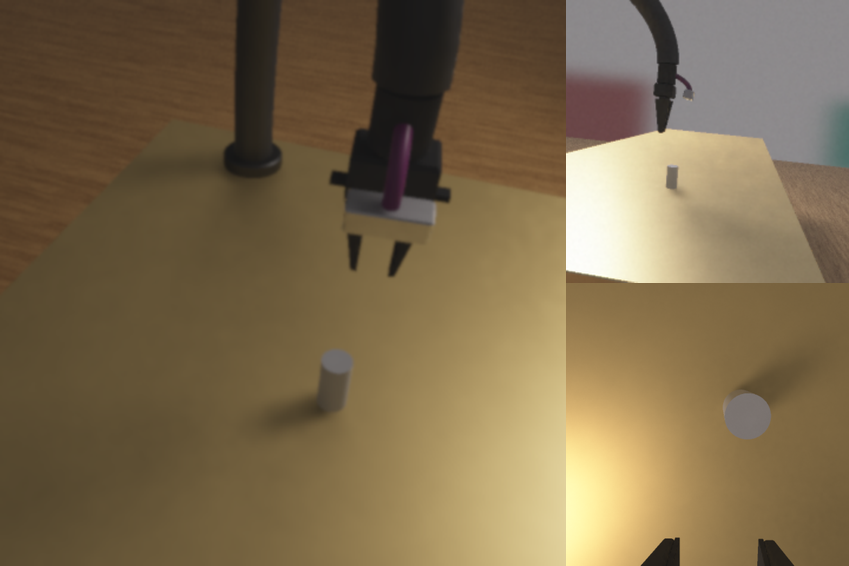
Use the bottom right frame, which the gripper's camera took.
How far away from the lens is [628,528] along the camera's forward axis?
0.852 ft

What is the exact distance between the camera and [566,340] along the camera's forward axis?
0.233 meters

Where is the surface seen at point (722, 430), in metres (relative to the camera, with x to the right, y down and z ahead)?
(0.013, 0.005, 0.241)

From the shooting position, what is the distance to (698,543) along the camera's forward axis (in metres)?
0.260

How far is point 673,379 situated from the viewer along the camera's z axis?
9.26 inches

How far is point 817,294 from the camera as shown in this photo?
21.9 centimetres

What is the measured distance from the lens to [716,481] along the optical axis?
0.817 ft

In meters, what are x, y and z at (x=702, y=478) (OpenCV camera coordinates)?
(-0.004, 0.049, 0.249)

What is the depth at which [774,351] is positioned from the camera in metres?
0.228

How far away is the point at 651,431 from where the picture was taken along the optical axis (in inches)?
9.58

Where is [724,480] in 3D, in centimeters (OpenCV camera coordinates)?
(1.5, 5.1, 24.9)

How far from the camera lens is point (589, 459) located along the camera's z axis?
0.819 ft

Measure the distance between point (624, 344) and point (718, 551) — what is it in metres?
0.206
